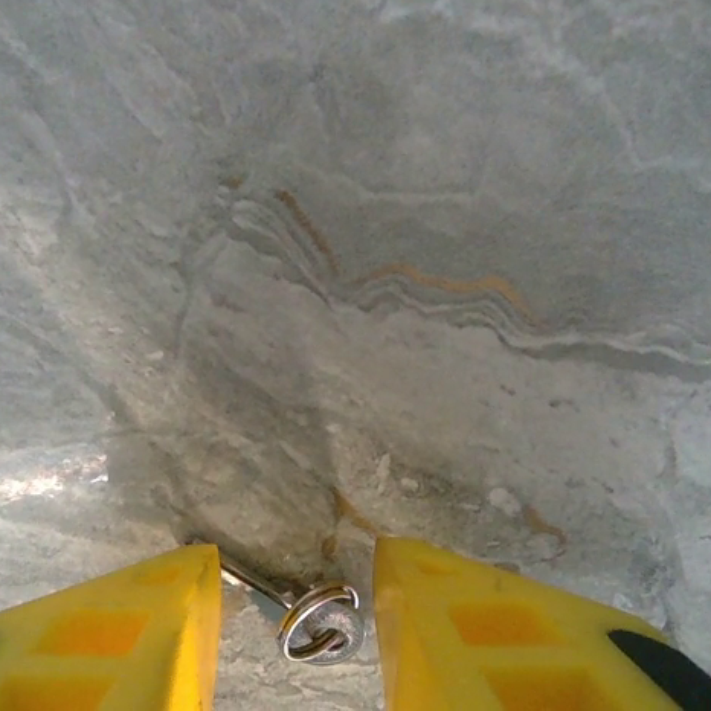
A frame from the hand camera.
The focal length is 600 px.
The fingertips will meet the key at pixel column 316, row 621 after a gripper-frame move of 3 millimetres to the right, 14 millimetres down and 2 millimetres forward.
